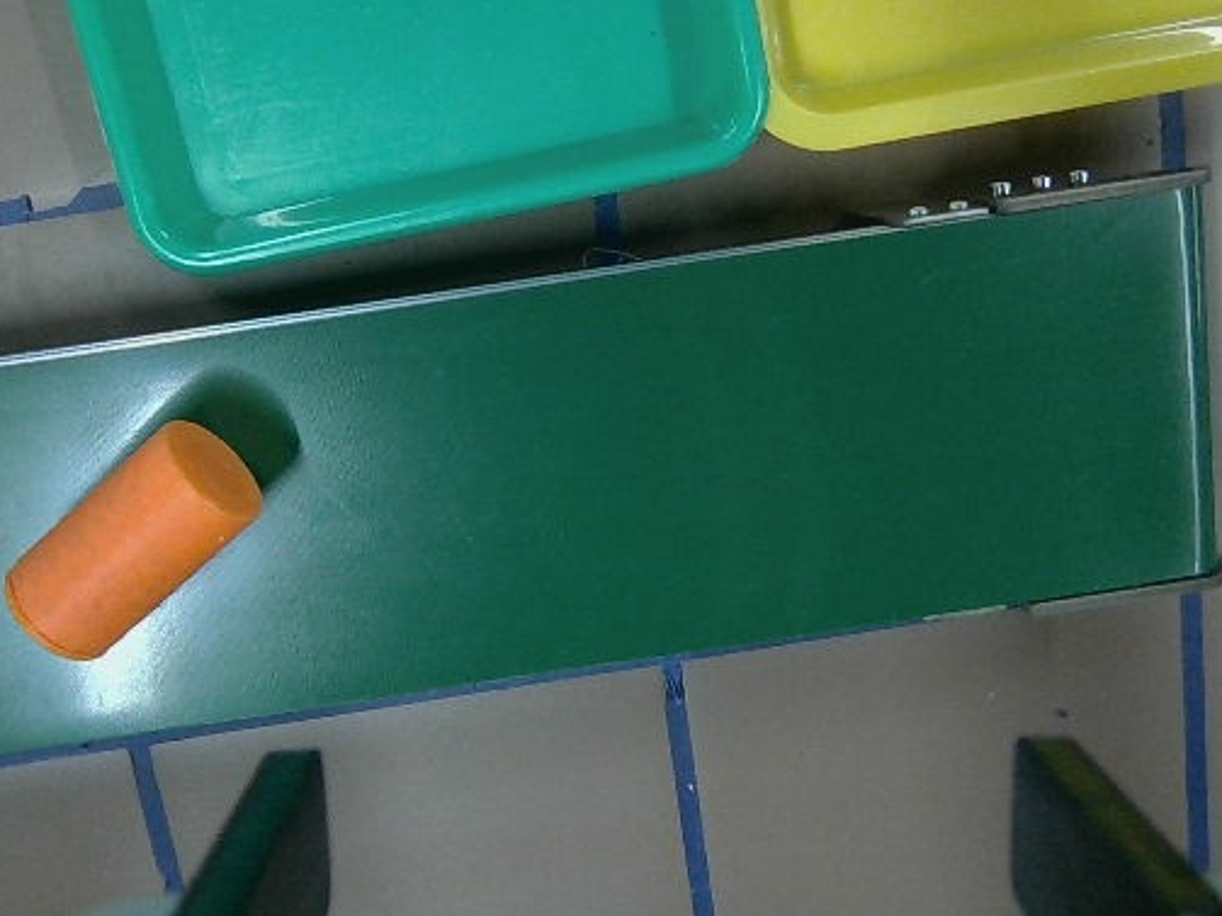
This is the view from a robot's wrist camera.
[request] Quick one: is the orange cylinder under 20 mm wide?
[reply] No.
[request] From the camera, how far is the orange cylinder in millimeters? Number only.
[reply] 383
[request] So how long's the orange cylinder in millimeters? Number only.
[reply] 91
